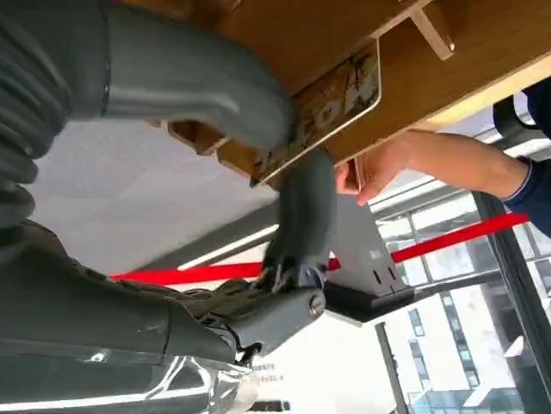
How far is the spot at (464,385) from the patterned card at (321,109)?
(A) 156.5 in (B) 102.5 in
(A) 156.5 in
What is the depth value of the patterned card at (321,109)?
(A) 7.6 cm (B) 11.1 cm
(B) 11.1 cm
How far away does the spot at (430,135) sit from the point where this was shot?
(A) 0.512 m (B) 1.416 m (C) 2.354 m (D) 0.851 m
(A) 0.512 m
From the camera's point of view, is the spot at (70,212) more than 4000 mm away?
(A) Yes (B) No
(B) No
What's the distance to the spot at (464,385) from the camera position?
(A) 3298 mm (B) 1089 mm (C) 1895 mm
(A) 3298 mm
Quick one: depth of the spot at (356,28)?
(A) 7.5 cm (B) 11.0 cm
(B) 11.0 cm
